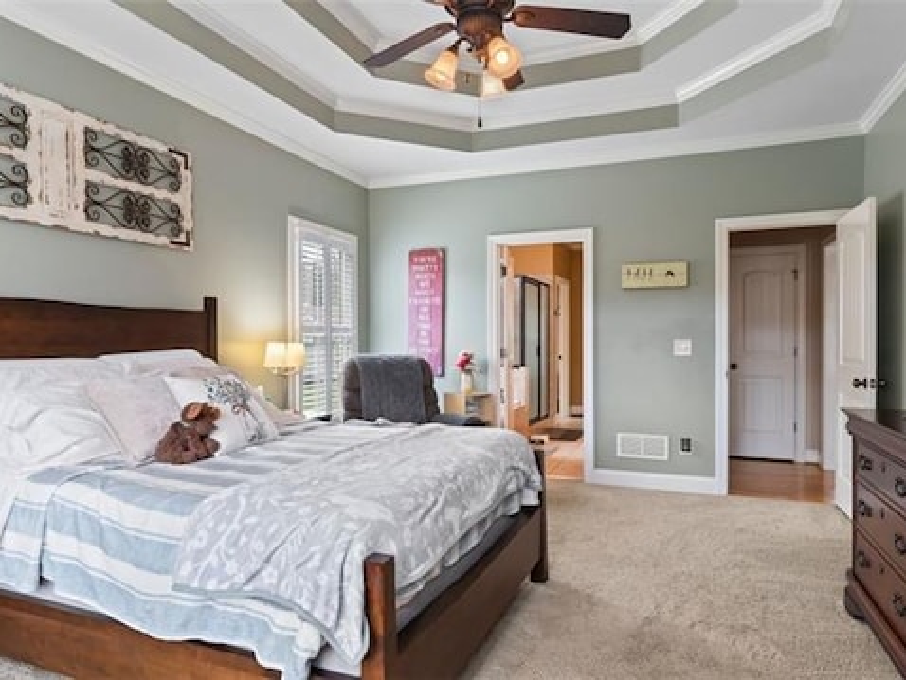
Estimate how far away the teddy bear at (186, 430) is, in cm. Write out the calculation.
Opposite edges: (154, 448), (219, 448)
Physical span ≈ 26.3 cm
Span in pixels = 219 - 154 = 65 px
Focal length ≈ 580 px
Depth = focal length * physical span / span in pixels = 580 * 26.3 / 65 = 234.7 cm
